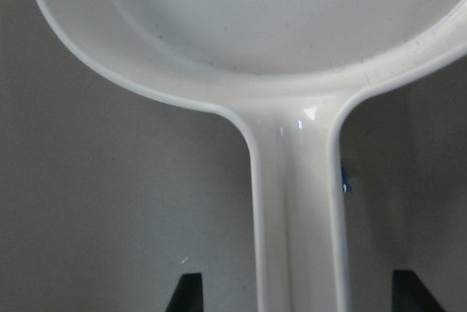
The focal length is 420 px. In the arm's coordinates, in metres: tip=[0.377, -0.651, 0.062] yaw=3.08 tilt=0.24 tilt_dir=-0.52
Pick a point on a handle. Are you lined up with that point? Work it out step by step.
Handle: pixel (293, 142)
Spot straight below the gripper: (296, 293)
Error right in the picture ≈ 0.000 m
Error up in the picture ≈ 0.057 m
Picture right, in the arm's axes = (cos(yaw), sin(yaw)) = (cos(3.08), sin(3.08)) = (-0.998, 0.062)
Picture up, in the arm's axes = (-sin(yaw), cos(yaw)) = (-0.062, -0.998)
Move = error right × picture right + error up × picture up = 0.000 × (-0.998, 0.062) + 0.057 × (-0.062, -0.998) = (-0.004, -0.057) m
New position = tip + move = (0.377, -0.651) + (-0.004, -0.057) = (0.373, -0.708) m
Distance to move = √((-0.004)² + (-0.057)²) = 0.057 m
Lined up (within 0.02 m)? 0.057 ≥ 0.02, so no
